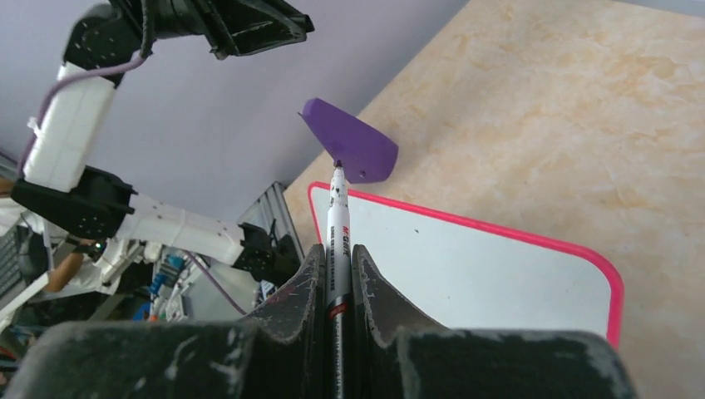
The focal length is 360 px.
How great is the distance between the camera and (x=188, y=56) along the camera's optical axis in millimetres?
730

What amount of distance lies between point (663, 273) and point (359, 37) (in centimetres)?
71.7

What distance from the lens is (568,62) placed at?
22.40 inches

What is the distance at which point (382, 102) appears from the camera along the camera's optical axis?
846 mm

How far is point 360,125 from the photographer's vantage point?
2.215 ft

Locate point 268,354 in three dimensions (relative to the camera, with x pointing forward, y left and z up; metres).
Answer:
(0.036, 0.008, -0.015)

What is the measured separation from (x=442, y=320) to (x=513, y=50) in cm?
54.0

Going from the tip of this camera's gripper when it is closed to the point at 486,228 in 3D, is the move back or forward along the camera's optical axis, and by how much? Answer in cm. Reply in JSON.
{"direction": "forward", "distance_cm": 12.0}

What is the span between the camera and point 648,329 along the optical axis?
1.191ft

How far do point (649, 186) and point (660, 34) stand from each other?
9.47 inches

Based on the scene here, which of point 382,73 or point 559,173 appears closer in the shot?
point 559,173

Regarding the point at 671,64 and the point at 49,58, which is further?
the point at 49,58

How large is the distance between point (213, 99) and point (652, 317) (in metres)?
0.831

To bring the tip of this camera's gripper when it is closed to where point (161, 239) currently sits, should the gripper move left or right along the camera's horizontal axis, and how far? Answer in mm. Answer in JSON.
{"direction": "left", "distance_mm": 299}

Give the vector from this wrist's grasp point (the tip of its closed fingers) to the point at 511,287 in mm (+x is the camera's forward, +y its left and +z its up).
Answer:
(122, -124, -44)

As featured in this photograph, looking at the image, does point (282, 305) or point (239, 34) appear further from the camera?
point (239, 34)

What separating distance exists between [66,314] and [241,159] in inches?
116.62

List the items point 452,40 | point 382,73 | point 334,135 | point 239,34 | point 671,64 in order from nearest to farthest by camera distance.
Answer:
point 239,34, point 671,64, point 334,135, point 452,40, point 382,73

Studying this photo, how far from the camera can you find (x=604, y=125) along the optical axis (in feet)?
1.594

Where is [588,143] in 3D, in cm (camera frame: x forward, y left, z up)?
(48.9, -32.3, 8.1)

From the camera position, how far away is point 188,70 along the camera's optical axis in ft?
2.444

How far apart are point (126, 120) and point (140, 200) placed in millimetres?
323

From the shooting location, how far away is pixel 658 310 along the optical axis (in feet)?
1.194

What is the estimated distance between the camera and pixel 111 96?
42.3 centimetres

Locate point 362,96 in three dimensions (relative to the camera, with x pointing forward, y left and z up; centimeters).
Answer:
(92.5, -2.6, 27.1)

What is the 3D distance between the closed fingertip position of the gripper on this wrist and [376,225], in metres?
0.235

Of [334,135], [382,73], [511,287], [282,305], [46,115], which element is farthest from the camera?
[382,73]
